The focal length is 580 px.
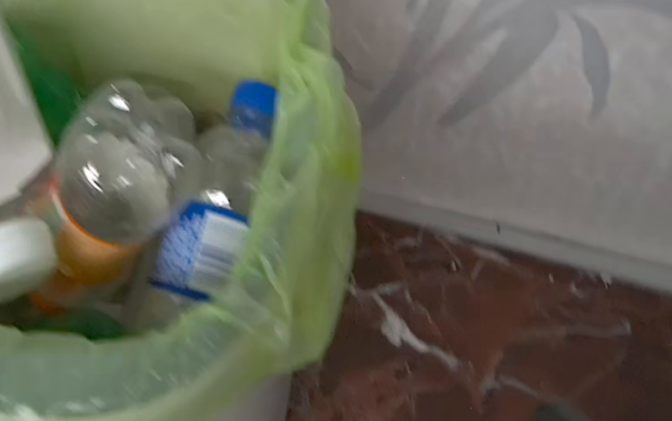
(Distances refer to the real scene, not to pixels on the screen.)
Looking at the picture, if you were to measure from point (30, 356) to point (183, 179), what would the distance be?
0.426 feet

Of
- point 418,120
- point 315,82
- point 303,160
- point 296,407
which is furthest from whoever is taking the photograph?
point 418,120

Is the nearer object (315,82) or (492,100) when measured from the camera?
(315,82)

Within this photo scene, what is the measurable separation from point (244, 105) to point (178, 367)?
0.550ft

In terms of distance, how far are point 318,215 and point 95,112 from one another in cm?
13.4

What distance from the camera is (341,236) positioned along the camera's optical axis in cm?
27.6

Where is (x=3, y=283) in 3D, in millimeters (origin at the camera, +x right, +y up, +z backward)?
(-140, -29, -235)

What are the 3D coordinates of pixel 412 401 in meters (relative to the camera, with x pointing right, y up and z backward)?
(0.053, -0.132, -0.498)

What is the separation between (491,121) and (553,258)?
0.131 meters

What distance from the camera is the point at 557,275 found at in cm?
56.0

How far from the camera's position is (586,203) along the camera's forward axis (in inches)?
22.34

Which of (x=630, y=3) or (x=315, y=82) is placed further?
(x=630, y=3)

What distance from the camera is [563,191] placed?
0.566 m

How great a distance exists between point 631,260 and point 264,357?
1.515 ft

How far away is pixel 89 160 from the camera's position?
0.265 meters

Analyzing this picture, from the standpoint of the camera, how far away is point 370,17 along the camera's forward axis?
1.547ft

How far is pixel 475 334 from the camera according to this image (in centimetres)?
52.9

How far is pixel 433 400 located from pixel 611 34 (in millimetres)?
286

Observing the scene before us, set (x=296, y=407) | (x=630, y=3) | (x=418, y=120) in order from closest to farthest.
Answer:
(x=630, y=3), (x=296, y=407), (x=418, y=120)

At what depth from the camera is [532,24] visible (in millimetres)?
445

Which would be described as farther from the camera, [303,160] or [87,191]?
[87,191]

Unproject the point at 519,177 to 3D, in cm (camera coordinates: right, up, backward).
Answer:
(16.1, 3.3, -56.7)

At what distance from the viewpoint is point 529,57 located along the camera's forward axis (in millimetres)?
467
